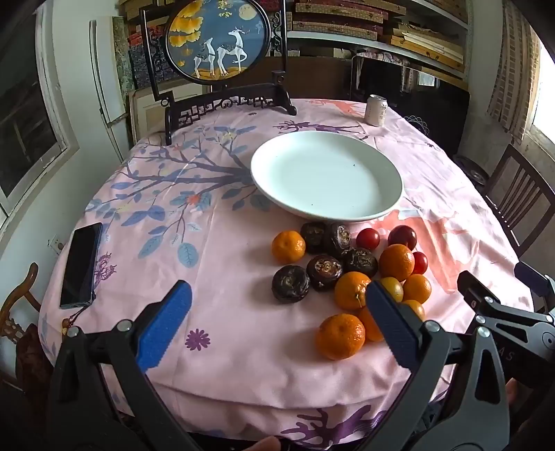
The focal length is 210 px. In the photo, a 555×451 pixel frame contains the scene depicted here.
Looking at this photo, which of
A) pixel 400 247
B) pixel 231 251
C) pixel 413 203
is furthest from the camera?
pixel 413 203

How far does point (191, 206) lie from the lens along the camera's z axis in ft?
1.044

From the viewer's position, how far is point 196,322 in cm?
19.5

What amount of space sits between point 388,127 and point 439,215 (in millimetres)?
381

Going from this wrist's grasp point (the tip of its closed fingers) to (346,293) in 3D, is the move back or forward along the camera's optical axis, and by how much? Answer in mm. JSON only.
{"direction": "forward", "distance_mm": 58}

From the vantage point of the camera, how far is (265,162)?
0.362m

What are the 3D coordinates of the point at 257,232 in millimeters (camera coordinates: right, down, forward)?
(-26, 17, 279)

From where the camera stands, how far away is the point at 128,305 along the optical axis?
198mm

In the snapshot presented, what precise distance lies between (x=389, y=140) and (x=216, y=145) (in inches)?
16.86

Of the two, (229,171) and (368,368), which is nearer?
(368,368)

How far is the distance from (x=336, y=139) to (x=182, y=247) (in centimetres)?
35.7

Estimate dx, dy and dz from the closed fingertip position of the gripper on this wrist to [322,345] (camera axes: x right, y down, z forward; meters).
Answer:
(0.039, 0.075, 0.030)

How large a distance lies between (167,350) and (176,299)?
0.137 metres

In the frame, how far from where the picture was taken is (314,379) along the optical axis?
15.0 cm

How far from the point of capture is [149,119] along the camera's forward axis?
116.6 centimetres

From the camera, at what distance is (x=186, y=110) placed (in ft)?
1.702

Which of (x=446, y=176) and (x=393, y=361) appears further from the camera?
(x=446, y=176)

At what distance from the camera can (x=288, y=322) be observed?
0.646 ft

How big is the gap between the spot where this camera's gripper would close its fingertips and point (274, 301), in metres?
0.098

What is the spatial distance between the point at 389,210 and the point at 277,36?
584 millimetres

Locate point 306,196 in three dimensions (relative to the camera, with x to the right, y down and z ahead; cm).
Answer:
(4.3, -3.5, 31.8)

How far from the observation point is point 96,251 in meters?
0.246

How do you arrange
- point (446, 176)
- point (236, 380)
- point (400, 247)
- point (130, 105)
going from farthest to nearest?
point (130, 105), point (446, 176), point (400, 247), point (236, 380)

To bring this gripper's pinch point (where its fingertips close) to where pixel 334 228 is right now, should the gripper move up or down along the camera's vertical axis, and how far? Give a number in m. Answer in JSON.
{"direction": "up", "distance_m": 0.025}

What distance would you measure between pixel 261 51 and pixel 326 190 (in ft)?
1.608

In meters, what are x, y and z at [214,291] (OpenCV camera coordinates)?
(-0.070, 0.080, 0.222)

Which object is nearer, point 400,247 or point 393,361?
point 393,361
